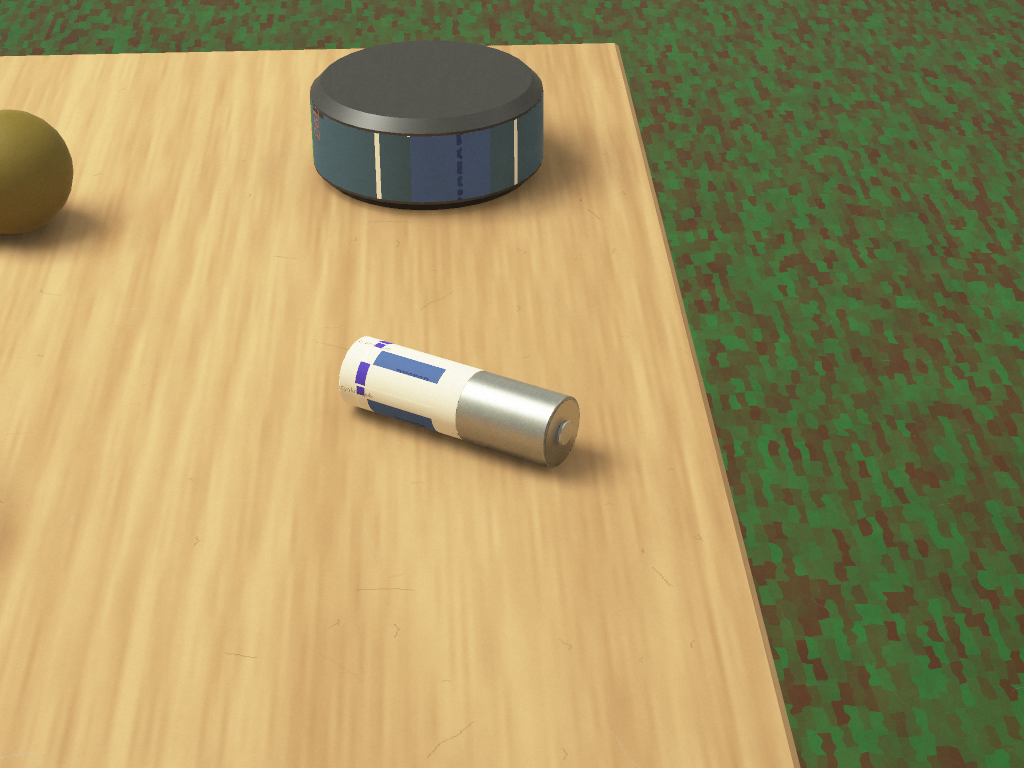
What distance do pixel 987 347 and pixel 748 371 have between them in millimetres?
310

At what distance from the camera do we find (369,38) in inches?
140.20

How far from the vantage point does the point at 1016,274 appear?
2.77m

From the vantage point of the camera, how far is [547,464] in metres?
0.58

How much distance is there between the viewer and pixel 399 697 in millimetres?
501

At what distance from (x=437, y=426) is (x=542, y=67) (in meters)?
0.30

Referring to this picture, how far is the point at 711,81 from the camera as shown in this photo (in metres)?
3.38

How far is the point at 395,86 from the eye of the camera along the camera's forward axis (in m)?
0.75

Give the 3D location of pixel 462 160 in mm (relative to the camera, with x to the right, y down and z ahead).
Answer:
(-17, -78, 729)

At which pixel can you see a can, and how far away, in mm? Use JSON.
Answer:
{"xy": [427, 124], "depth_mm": 723}

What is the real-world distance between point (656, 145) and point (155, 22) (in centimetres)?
100.7

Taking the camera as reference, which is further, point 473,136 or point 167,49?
point 167,49

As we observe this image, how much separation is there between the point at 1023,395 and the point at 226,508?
80.47 inches

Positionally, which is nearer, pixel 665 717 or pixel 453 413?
pixel 665 717

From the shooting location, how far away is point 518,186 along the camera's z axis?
0.75 meters

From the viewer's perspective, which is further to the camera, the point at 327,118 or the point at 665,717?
the point at 327,118

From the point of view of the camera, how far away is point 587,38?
3.56m

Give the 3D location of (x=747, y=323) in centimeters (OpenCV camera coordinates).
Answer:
(30.1, -7.7, 265.9)
